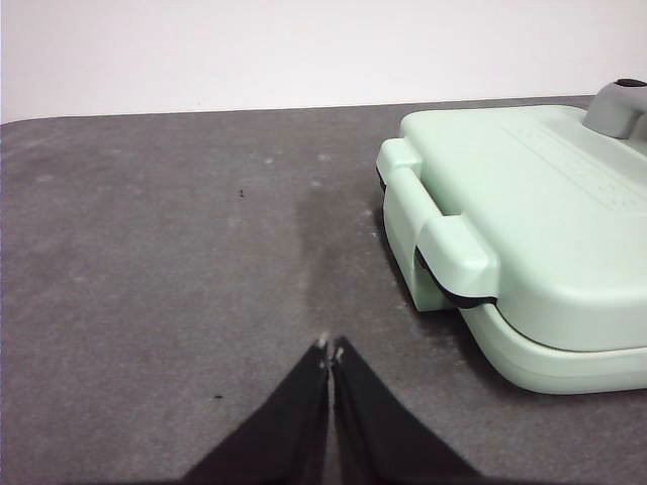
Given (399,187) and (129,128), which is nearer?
(399,187)

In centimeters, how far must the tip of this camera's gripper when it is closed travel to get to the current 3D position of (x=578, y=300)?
12.3

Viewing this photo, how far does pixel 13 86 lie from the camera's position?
0.622m

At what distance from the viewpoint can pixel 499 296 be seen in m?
0.223

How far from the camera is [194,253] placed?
365 millimetres

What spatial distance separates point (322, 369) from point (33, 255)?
350 millimetres

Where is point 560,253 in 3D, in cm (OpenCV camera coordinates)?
(10.6, 0.5, 21.3)

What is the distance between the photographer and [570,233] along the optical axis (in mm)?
225

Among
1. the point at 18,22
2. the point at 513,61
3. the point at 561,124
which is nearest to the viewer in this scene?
the point at 561,124

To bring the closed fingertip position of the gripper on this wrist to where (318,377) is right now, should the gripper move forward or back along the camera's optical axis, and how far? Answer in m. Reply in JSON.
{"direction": "back", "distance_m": 0.027}

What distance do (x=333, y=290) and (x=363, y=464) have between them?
252 mm

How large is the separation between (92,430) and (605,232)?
273mm

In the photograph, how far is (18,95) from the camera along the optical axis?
2.064 ft

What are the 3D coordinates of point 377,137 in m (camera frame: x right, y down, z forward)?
(0.058, -0.133, 0.580)

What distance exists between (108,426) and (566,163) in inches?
12.00

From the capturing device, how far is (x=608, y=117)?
328 mm

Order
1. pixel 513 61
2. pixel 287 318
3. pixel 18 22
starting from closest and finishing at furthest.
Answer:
pixel 287 318 < pixel 18 22 < pixel 513 61

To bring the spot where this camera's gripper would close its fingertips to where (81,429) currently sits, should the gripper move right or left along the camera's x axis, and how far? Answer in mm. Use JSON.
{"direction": "left", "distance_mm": 127}

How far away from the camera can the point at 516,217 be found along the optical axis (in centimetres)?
23.9

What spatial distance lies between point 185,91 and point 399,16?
0.321 meters

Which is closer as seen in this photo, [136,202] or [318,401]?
[318,401]

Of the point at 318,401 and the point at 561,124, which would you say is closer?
the point at 318,401

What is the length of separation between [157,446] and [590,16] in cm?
79.1

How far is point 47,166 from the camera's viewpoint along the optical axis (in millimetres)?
510

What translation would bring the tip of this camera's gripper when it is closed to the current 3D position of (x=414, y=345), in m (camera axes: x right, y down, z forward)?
(0.050, 0.033, 0.159)

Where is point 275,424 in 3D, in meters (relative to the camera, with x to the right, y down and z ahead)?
(-0.010, 0.031, 0.079)

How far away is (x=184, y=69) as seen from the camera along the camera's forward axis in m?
0.644
